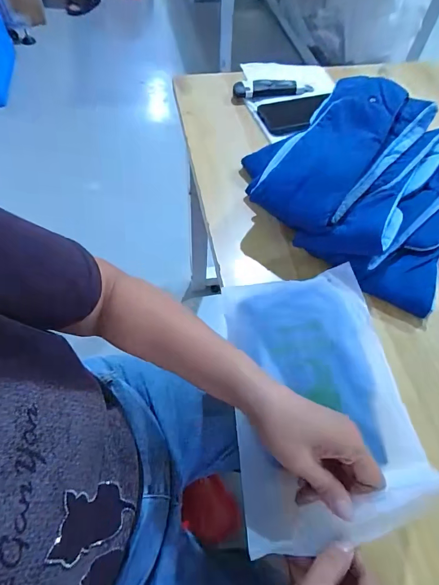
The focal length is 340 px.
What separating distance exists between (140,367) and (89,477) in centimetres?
22.2

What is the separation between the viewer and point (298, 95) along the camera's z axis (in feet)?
2.199

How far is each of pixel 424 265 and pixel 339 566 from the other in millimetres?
350

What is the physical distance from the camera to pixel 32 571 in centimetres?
19.9

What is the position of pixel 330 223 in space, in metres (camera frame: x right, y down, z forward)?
(0.142, -0.087, 0.438)

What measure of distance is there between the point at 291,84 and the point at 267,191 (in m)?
0.324

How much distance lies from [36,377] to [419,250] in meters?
0.451

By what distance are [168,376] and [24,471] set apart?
28.0 centimetres

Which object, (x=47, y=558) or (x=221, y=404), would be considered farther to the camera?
(x=221, y=404)

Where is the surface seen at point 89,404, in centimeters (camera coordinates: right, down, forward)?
(-10.4, 9.0, 27.6)

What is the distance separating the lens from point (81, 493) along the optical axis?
24.3 cm

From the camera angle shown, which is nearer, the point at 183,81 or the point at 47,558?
the point at 47,558

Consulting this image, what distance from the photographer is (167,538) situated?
0.386 metres

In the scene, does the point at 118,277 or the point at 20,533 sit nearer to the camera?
the point at 20,533

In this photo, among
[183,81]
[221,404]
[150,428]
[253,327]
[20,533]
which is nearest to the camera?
[20,533]

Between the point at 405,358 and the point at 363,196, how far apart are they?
208 millimetres

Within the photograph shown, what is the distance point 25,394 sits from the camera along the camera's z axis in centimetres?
22.8

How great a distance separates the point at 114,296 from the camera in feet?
1.124

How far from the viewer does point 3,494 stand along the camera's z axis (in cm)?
19.4

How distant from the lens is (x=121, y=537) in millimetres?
298

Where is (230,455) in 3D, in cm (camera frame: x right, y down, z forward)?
(1.6, 23.1, 48.1)

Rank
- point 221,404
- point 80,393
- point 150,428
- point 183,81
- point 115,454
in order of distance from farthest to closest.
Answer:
1. point 183,81
2. point 221,404
3. point 150,428
4. point 115,454
5. point 80,393

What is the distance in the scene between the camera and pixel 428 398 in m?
0.379
